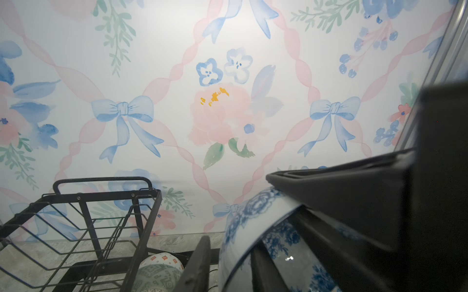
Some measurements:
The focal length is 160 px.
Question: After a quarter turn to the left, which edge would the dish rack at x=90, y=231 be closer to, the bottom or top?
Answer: bottom

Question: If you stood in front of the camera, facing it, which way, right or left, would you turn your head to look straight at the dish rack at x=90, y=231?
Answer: right

